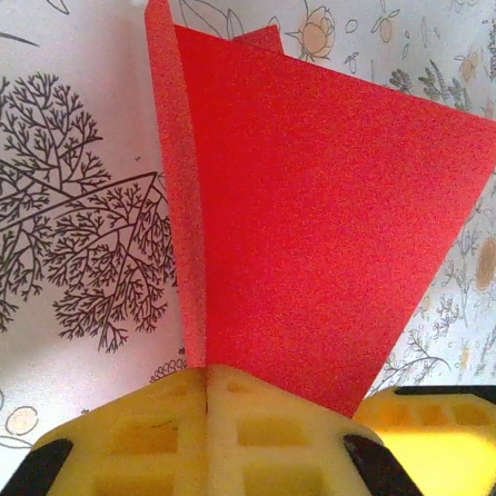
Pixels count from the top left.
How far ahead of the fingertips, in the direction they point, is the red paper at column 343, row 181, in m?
0.042
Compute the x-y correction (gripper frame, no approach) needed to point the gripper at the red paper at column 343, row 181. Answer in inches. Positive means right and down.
+1.5, -1.3
